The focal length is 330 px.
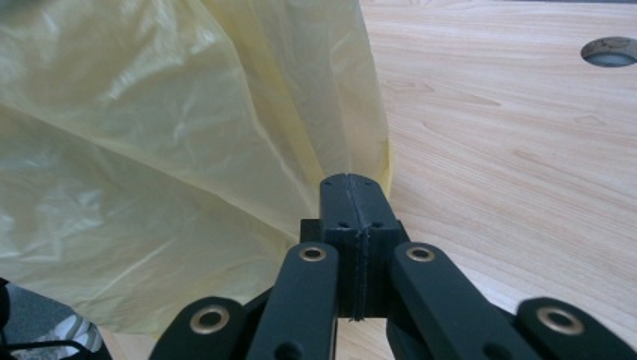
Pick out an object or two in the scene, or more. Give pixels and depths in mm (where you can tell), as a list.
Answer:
- yellow bag (164,150)
- grommet (610,50): 322 mm

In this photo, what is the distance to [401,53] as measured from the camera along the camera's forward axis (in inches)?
16.82

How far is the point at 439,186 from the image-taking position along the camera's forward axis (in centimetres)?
29.2

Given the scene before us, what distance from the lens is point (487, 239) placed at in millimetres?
252

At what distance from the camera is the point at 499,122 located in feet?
1.024

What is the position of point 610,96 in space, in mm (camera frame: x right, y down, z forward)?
(263, -75, 291)

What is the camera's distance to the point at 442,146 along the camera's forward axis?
0.317m

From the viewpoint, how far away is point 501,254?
24.2cm

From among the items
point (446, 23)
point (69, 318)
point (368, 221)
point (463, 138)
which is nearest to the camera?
point (368, 221)

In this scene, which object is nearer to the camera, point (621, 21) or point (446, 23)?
point (621, 21)

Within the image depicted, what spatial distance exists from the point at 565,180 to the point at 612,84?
120 mm

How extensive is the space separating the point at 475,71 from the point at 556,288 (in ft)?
0.799

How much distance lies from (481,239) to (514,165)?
0.077 m

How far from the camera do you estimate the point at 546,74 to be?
329mm

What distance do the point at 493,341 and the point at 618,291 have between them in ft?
0.768

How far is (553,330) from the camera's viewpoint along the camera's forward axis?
52 millimetres

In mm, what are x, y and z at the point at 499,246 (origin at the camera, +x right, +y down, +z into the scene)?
(137, 51, 246)

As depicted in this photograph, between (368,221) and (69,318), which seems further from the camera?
(69,318)
